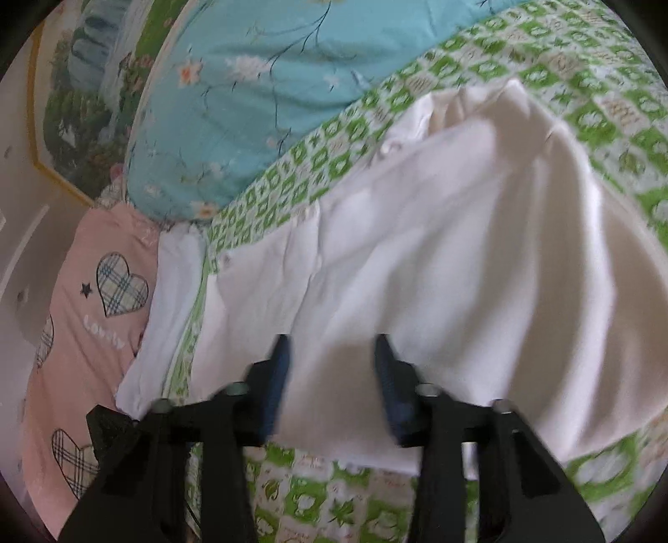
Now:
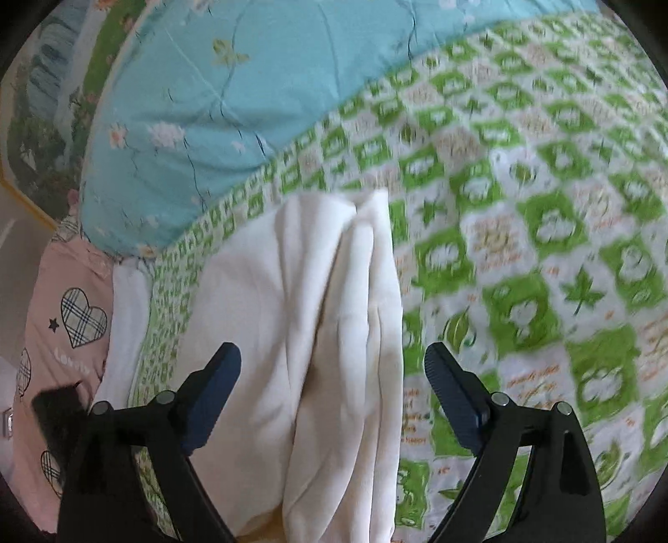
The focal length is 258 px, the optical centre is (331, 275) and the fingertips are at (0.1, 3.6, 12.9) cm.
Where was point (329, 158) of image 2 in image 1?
[444, 78]
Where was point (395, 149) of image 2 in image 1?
[510, 67]
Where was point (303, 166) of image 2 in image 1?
[414, 88]
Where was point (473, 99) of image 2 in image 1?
[558, 39]
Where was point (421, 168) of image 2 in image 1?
[539, 76]
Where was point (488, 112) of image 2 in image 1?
[573, 47]
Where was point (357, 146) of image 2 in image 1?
[472, 66]
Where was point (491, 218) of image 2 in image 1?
[611, 99]
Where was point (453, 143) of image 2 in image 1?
[558, 61]
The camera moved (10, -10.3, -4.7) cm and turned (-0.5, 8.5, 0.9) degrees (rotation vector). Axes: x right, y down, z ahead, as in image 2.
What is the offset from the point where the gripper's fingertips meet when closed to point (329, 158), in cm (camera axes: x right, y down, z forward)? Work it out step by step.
Same point in image 1: (444, 78)
Lens distortion: too large to triangulate
Depth ≈ 27.8 cm
Right of the camera ≈ -0.2 cm
Down from the camera ≈ -13.6 cm
From the fingertips = (right, down, depth) − fingertips = (-0.2, -13.6, 27.8) − (0.1, 3.6, 12.9) = (-0.3, -17.2, 14.9) cm
Is that point where the fingertips would close? no
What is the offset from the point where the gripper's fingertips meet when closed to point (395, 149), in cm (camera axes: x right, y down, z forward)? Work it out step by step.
Same point in image 1: (510, 67)
Lens distortion: too large to triangulate
Depth ≈ 21.7 cm
Right of the camera ≈ 6.0 cm
Down from the camera ≈ -11.9 cm
From the fingertips = (right, down, depth) − fingertips = (6.0, -11.9, 21.7) − (0.1, 3.6, 12.9) = (5.9, -15.5, 8.8) cm
Is that point where the fingertips would close? no
